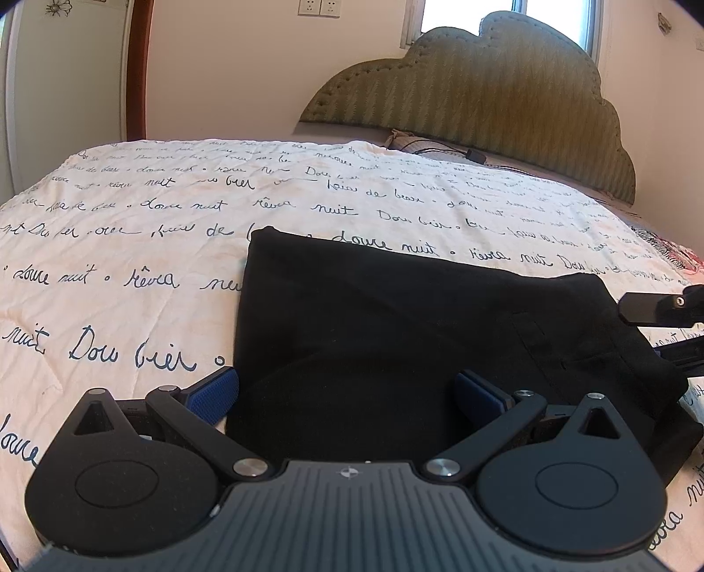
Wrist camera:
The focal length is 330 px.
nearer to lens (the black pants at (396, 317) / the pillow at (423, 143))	The black pants
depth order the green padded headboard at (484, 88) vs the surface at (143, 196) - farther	The green padded headboard at (484, 88)
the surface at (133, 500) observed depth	4.3 centimetres
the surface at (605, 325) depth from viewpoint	16.1 centimetres
